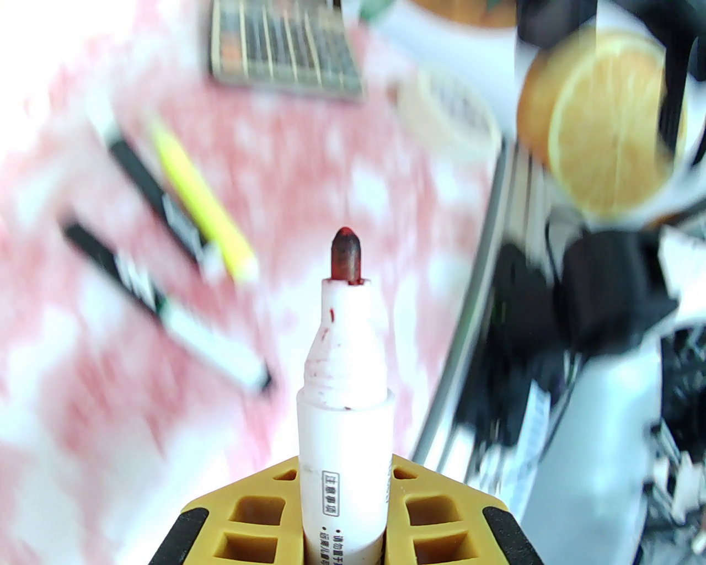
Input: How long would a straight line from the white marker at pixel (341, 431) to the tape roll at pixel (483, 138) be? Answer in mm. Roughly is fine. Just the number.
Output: 356
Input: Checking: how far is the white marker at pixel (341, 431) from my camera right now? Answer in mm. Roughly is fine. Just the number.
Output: 48
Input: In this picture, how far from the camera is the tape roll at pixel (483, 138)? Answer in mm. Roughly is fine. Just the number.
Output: 331
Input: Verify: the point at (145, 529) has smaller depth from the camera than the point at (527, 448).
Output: Yes
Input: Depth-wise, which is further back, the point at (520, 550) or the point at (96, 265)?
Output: point at (96, 265)
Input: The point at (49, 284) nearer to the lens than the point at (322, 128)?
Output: Yes
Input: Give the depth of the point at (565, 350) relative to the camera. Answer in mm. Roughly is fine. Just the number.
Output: 235
